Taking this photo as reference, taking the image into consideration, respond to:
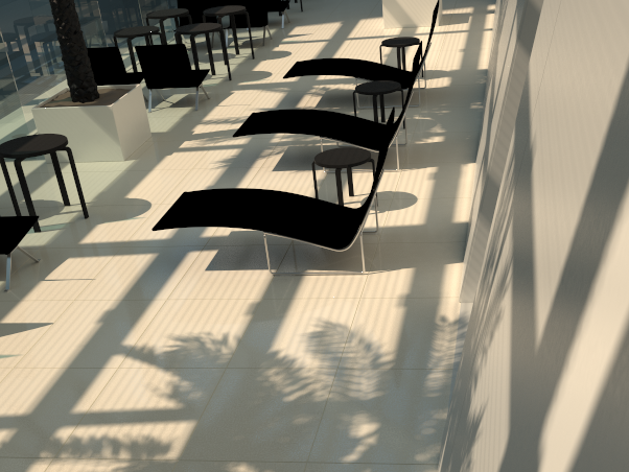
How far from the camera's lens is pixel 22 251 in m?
8.65

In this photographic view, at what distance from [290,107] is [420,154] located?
2982 mm

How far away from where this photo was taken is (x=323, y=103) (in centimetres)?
1327

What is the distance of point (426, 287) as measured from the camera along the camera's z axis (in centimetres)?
754

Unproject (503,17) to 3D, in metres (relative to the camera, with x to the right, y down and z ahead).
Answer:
(2.20, -2.47, 11.19)

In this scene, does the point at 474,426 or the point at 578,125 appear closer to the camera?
the point at 578,125

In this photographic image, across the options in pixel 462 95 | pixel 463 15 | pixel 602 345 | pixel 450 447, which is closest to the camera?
pixel 602 345

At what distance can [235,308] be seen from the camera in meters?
7.54

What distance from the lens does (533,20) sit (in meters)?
6.36

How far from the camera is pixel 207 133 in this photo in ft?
40.8

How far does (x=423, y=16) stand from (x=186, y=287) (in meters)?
10.9

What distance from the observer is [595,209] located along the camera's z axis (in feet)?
5.49

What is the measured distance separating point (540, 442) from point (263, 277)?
6.43 metres

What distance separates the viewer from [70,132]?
11612 mm

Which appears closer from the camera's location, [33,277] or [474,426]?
[474,426]

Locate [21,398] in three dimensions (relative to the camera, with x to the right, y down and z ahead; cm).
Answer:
(-207, 115, 653)

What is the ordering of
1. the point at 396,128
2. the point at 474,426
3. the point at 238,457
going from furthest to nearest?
the point at 396,128 → the point at 238,457 → the point at 474,426

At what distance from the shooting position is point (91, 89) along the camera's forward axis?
11.8m

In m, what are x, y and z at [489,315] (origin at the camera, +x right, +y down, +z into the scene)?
(0.70, 0.31, 3.66)

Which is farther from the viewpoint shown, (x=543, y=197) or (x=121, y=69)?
(x=121, y=69)

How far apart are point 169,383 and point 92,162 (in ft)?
18.9

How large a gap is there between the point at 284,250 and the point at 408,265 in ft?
4.05

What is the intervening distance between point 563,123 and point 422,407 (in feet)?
11.9
